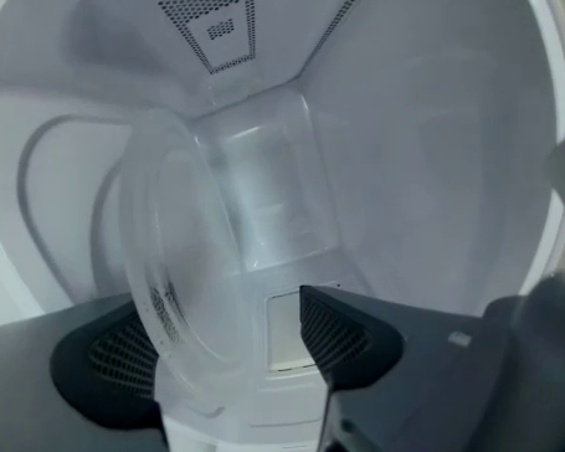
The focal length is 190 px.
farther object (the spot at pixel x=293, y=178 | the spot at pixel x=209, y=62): spot at pixel x=293, y=178
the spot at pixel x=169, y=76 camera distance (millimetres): 110
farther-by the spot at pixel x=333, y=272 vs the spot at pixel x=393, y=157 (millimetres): 145
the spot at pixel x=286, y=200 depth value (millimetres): 290
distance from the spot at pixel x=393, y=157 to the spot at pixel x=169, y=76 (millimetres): 192
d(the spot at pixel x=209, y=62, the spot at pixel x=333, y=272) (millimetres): 295
